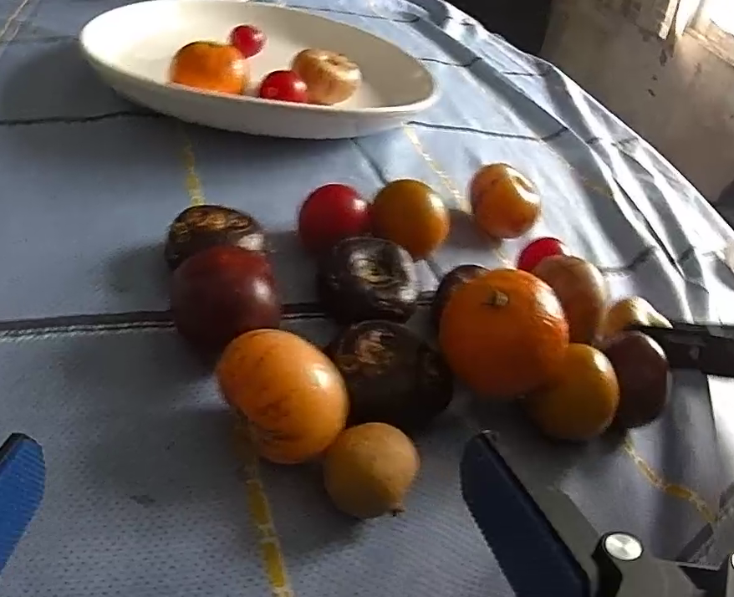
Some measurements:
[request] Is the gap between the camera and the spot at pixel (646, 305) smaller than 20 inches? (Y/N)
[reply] Y.
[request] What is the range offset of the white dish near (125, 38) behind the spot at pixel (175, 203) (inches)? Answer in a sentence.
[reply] From the camera, the white dish near (125, 38) is more distant than the spot at pixel (175, 203) by 3.7 inches.
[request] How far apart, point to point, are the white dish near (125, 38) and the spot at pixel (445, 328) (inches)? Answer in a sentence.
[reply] Going straight from the white dish near (125, 38) to the spot at pixel (445, 328) covers 12.8 inches.
